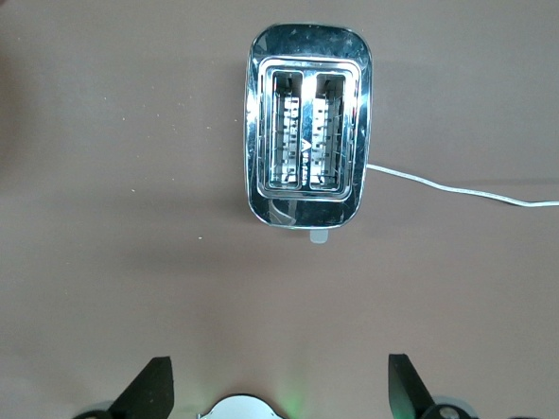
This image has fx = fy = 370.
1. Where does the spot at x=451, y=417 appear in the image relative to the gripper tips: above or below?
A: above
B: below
B: below
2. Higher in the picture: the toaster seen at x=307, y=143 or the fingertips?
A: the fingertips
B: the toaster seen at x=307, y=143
B: the toaster seen at x=307, y=143
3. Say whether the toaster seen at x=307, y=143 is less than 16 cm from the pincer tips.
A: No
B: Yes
A: No
